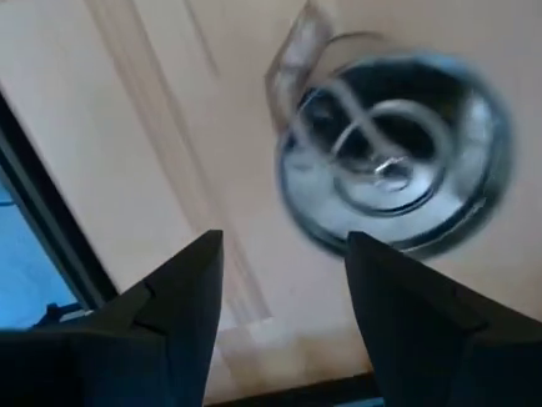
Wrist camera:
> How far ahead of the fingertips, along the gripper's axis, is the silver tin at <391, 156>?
Approx. 11.0 cm.
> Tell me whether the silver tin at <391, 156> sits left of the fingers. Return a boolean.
False
